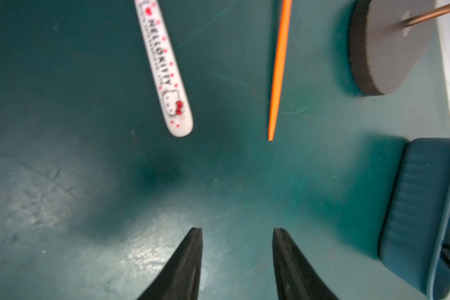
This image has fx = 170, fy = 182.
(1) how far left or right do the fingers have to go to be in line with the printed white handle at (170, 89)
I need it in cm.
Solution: 3.9 centimetres to the left
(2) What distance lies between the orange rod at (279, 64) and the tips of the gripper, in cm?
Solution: 12.6 centimetres
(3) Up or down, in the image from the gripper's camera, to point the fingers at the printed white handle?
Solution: up
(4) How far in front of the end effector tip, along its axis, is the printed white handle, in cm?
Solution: 3.9 centimetres
